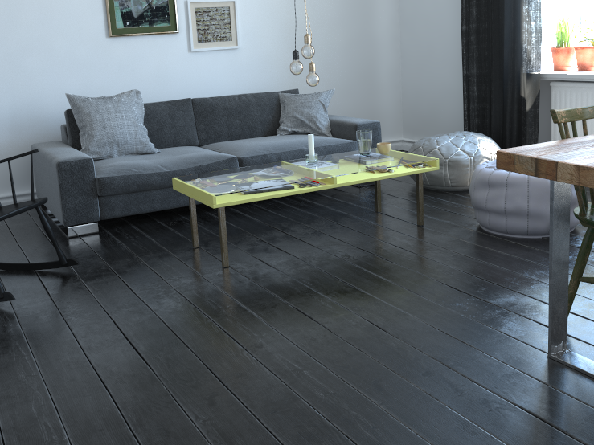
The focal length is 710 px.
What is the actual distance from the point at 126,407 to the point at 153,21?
3851mm

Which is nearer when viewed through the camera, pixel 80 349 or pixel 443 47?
pixel 80 349

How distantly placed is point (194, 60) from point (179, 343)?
11.2 feet

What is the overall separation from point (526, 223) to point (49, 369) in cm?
249

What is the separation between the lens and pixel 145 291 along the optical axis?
131 inches

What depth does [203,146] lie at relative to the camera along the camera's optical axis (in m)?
5.36

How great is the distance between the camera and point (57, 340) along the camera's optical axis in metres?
2.84

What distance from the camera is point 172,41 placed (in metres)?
5.54

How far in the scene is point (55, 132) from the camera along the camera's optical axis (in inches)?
207

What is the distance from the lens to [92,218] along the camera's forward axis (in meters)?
4.36

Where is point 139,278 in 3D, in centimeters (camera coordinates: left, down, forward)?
(78, 28, 353)

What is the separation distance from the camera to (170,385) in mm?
2434

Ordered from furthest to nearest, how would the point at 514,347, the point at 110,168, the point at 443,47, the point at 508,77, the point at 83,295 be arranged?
the point at 443,47, the point at 508,77, the point at 110,168, the point at 83,295, the point at 514,347

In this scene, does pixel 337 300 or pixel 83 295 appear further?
pixel 83 295

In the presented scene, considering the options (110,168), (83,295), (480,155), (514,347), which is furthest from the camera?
(480,155)

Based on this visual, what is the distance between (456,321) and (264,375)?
0.83 metres

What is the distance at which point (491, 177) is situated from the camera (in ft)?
12.7

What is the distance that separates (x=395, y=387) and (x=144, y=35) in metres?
3.97

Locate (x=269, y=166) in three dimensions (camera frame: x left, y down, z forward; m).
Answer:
(0.45, -0.93, 11.73)

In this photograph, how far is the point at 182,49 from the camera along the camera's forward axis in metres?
5.60

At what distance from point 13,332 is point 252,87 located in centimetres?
350

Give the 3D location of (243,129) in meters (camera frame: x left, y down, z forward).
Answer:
(0.42, -0.73, 5.50)

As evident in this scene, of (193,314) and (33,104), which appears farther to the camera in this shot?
(33,104)
